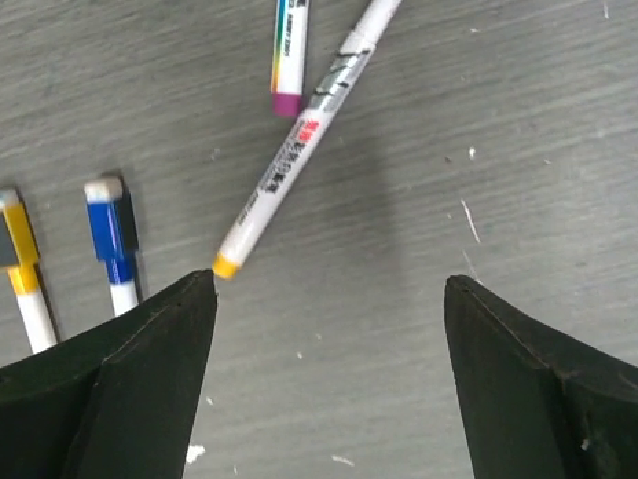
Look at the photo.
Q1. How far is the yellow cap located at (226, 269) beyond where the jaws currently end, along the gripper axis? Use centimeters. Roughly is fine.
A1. roughly 3 centimetres

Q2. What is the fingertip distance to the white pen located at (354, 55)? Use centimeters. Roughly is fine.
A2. roughly 8 centimetres

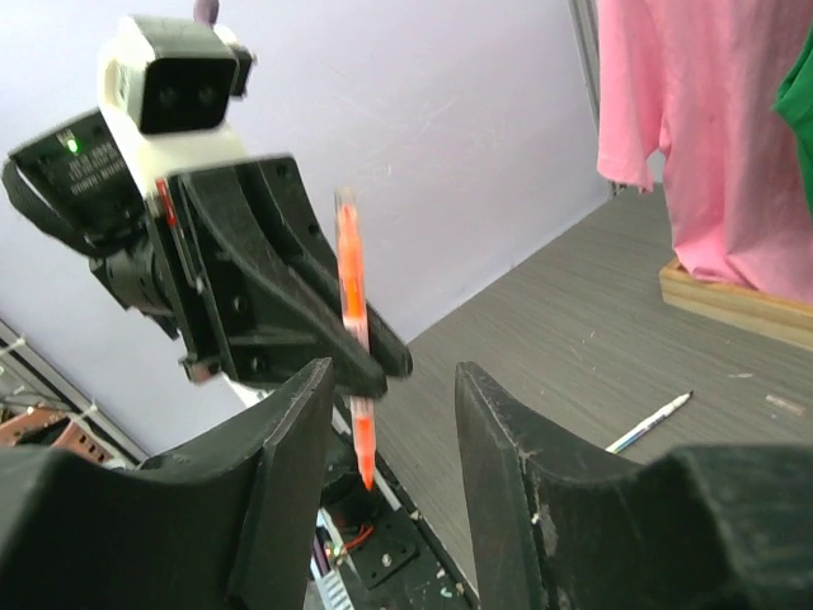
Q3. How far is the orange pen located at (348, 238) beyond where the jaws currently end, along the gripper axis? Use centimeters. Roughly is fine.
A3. roughly 6 centimetres

